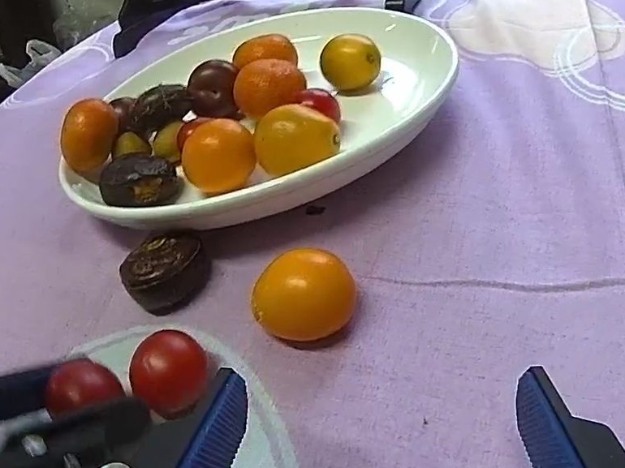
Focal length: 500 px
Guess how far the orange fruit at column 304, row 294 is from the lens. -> ~0.173 meters
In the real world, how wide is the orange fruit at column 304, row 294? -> ~0.039 meters
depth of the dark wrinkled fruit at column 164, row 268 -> ~0.196 meters
